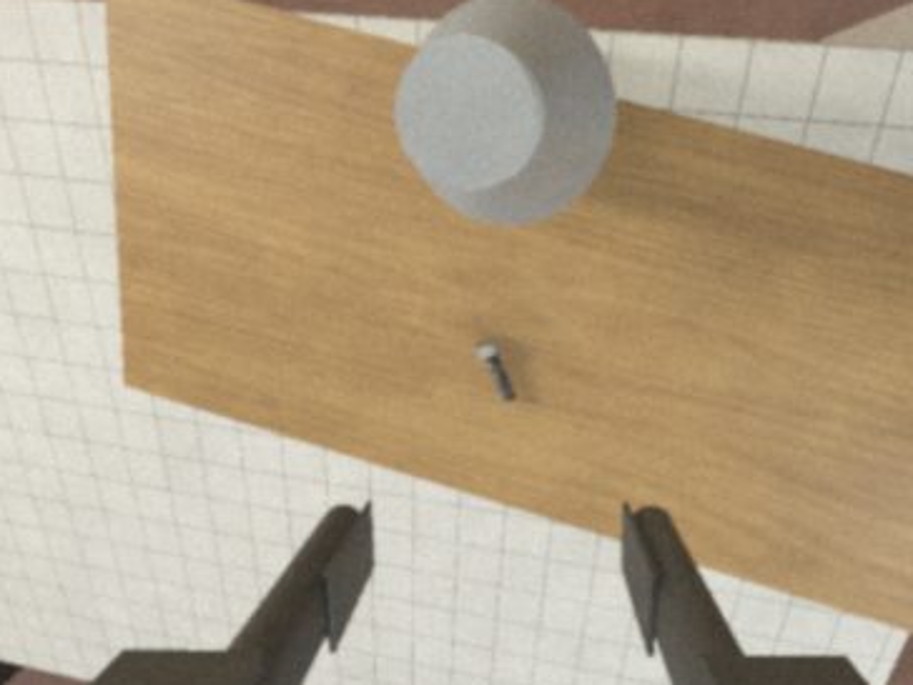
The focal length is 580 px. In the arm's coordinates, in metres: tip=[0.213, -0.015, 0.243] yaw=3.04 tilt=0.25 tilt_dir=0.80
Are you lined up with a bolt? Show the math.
Bolt: at (495, 365)
Going straight down, the gripper lands at: (566, 303)
Offset right in the image ≈ -0.035 m
Offset up in the image ≈ -0.032 m
Image right, in the arm's axes = (cos(yaw), sin(yaw)) = (cos(3.04), sin(3.04)) = (-0.995, 0.101)
Image up, in the arm's axes = (-sin(yaw), cos(yaw)) = (-0.101, -0.995)
Move = offset right · image right + offset up · image up = -0.035 · (-0.995, 0.101) + (-0.032) · (-0.101, -0.995) = (0.038, 0.028) m
New position = tip + move = (0.213, -0.015) + (0.038, 0.028) = (0.251, 0.013) m
Length of the move = √(0.038² + 0.028²) = 0.047 m
Lined up (within 0.02 m)? 0.047 ≥ 0.02, so no
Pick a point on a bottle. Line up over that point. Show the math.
Bottle: at (495, 109)
Going straight down, the gripper lands at: (566, 303)
Offset right in the image ≈ -0.003 m
Offset up in the image ≈ 0.088 m
Image right, in the arm's axes = (cos(yaw), sin(yaw)) = (cos(3.04), sin(3.04)) = (-0.995, 0.101)
Image up, in the arm's axes = (-sin(yaw), cos(yaw)) = (-0.101, -0.995)
Move = offset right · image right + offset up · image up = -0.003 · (-0.995, 0.101) + 0.088 · (-0.101, -0.995) = (-0.006, -0.088) m
New position = tip + move = (0.213, -0.015) + (-0.006, -0.088) = (0.207, -0.103) m
Length of the move = √((-0.006)² + (-0.088)²) = 0.088 m
Already lined up (within 0.02 m)? 0.088 ≥ 0.02, so no
